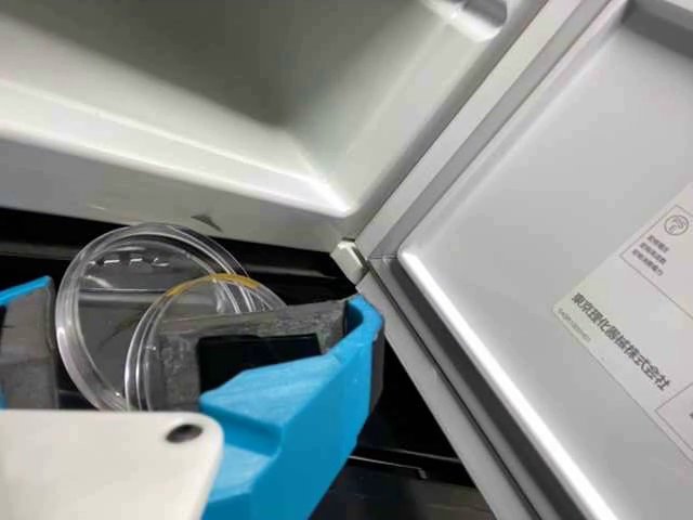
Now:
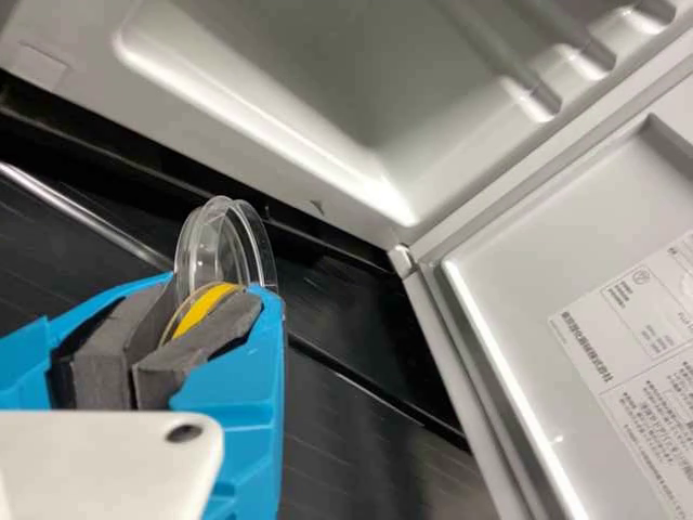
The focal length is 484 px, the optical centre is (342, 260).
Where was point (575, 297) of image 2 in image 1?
[586, 271]
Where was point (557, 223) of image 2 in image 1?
[537, 172]
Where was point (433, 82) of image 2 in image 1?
[339, 23]
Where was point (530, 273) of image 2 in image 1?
[515, 247]
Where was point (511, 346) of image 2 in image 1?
[512, 353]
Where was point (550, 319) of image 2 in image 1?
[558, 307]
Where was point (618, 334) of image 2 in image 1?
[663, 314]
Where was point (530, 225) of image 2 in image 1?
[501, 182]
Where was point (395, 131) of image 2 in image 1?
[307, 97]
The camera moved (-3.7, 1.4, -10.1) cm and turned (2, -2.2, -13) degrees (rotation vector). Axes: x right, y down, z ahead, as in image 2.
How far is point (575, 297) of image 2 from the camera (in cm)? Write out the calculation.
Same point in image 1: (586, 271)
Lens distortion: small
With the camera's turn undone = (586, 271) rotated by (-2, 2.2, 13) degrees = (600, 346)
Parallax in y = 346 - 297 = 49 px
Pixels from centre = 346 - 260 = 86 px
Depth = (focal length * move down - pixels from centre * move ahead) / parallax = (484 * 1.4 - 86 * (-10.1)) / 49 = (677.6 - (-868.6)) / 49 = 1546.2 / 49 = 31.6 cm
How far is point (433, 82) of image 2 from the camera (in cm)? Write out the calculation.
Same point in image 1: (339, 23)
Lens distortion: small
With the camera's turn undone = (339, 23) rotated by (-2, 2.2, 13) degrees = (408, 50)
Parallax in y = 50 - 82 = -32 px
Pixels from centre = 50 - 260 = -210 px
Depth = (focal length * move down - pixels from centre * move ahead) / parallax = (484 * 1.4 - (-210) * (-10.1)) / (-32) = (677.6 - 2121) / (-32) = -1443.4 / (-32) = 45.1 cm
